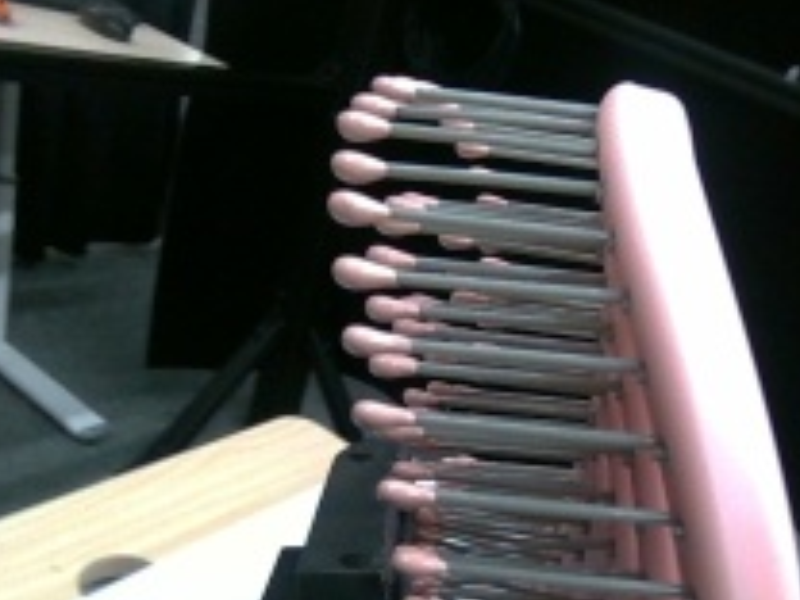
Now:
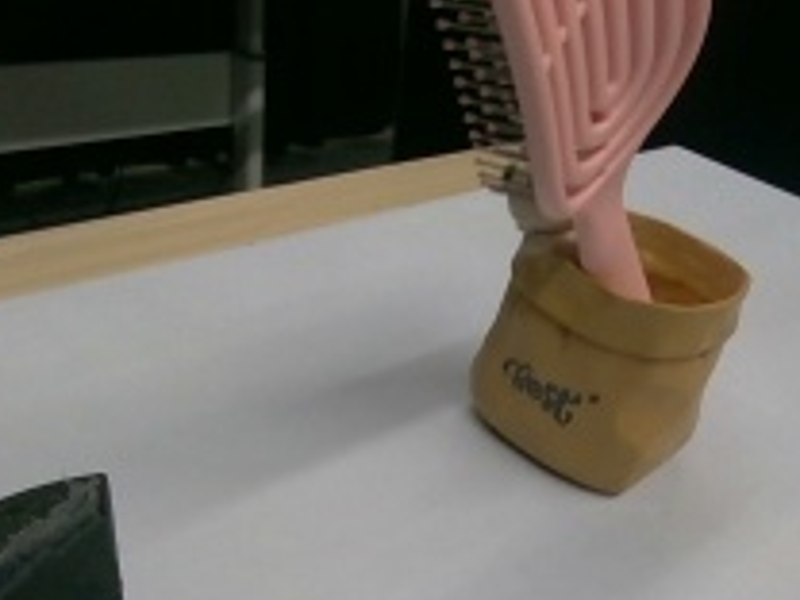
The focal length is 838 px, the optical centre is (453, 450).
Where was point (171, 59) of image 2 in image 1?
out of view
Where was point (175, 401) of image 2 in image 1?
out of view
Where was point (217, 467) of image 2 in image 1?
out of view
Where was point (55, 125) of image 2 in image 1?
out of view
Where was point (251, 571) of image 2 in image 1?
out of view
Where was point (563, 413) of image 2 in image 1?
out of view
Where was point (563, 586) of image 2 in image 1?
out of view
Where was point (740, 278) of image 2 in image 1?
out of view
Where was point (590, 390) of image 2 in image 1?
out of view
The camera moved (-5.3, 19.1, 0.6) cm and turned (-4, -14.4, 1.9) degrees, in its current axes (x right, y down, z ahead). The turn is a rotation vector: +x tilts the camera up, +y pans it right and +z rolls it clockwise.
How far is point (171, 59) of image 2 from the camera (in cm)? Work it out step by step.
Same point in image 1: out of view, so can't triangulate
Depth by eye ~ 165.5 cm
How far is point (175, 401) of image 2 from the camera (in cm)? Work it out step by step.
Same point in image 1: out of view, so can't triangulate
Depth by eye ~ 30.6 cm
